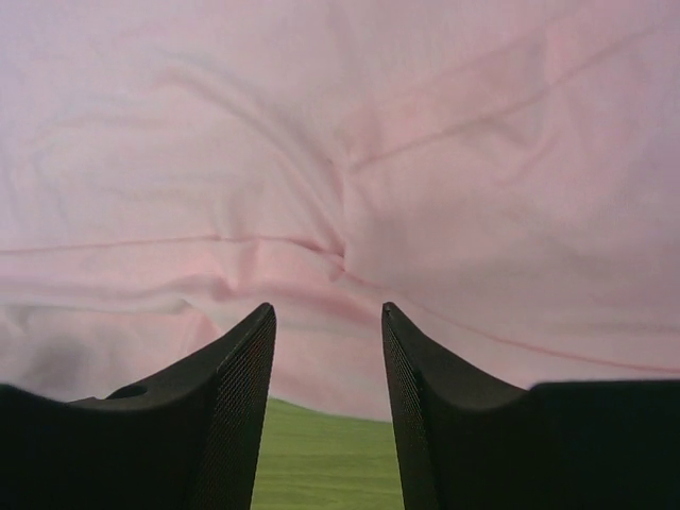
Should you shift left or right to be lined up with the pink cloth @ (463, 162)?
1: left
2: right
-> 2: right
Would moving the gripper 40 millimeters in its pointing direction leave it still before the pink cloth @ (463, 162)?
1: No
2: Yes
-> 2: Yes
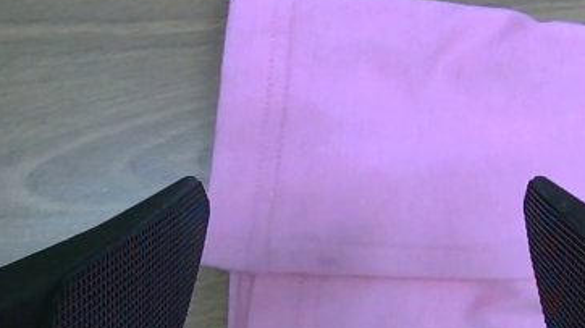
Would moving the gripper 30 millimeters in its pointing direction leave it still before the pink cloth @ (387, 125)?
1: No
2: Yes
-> 2: Yes
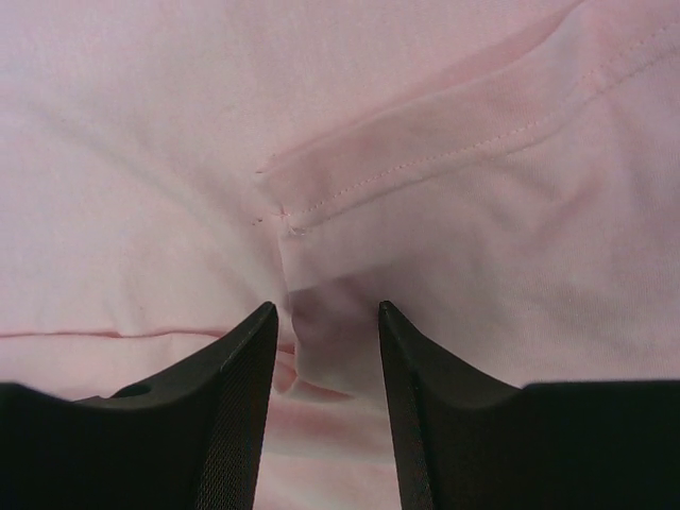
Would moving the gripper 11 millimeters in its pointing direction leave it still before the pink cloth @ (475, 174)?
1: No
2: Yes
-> 2: Yes
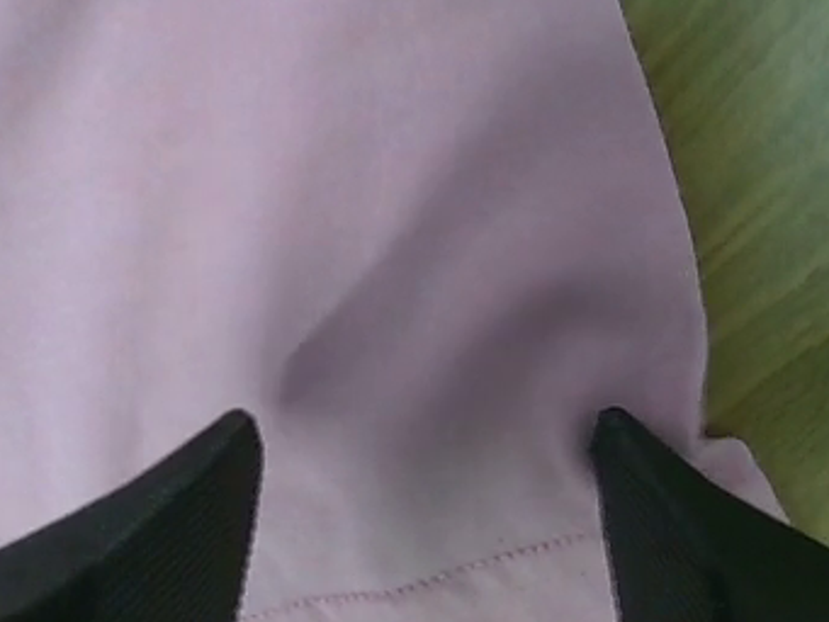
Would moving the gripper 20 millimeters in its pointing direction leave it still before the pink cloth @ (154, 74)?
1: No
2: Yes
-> 2: Yes
